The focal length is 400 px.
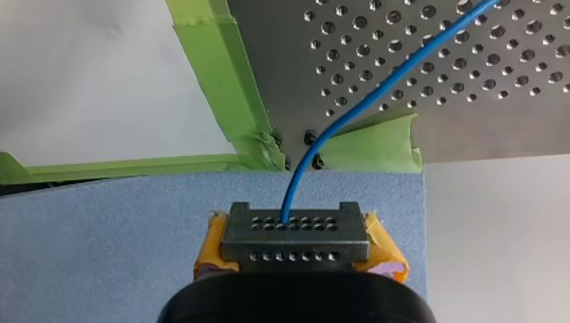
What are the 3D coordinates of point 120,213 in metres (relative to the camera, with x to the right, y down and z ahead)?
(-0.185, 0.045, 0.451)

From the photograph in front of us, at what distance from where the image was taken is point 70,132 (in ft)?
1.23

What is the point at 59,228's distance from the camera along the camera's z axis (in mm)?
468

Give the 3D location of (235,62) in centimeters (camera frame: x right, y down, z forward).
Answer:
(-3.6, -7.8, 28.8)

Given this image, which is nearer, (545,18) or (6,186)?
(545,18)

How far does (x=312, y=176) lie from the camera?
1.326 feet

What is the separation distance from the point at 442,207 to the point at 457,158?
124 mm

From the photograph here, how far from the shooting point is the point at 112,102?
0.34 m

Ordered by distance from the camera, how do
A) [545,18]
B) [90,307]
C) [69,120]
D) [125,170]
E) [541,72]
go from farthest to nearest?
[90,307] → [125,170] → [69,120] → [541,72] → [545,18]

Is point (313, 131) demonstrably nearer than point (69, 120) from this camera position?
Yes

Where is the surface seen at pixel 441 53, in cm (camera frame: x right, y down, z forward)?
(10.1, -7.8, 26.7)

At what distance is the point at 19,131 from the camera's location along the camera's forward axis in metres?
0.38

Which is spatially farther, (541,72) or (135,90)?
(135,90)

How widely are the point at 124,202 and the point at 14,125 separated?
0.13 meters

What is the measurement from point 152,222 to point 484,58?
364mm

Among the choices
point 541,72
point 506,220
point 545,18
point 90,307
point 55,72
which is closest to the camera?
point 545,18

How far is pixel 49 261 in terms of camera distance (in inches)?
19.72

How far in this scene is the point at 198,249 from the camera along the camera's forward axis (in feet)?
1.59

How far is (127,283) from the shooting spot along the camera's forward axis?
52.0 cm

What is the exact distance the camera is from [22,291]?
1.761ft

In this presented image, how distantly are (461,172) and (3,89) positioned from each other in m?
0.42

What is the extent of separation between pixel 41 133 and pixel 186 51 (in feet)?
0.63

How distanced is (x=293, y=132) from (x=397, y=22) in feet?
0.40
